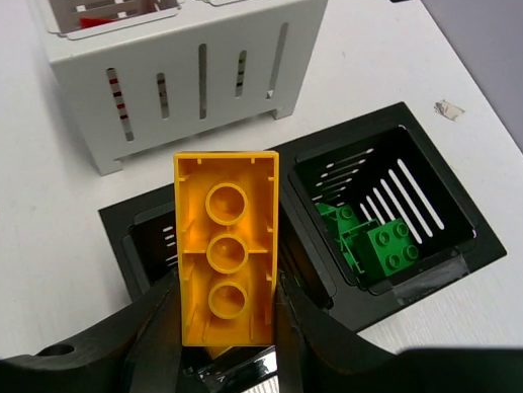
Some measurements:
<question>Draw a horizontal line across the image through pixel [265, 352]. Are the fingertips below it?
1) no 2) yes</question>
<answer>1)</answer>
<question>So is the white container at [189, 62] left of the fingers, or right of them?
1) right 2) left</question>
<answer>2)</answer>
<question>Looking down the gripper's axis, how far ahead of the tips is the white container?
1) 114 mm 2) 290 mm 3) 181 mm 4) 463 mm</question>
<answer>3)</answer>
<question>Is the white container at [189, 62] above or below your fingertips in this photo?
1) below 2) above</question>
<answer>2)</answer>
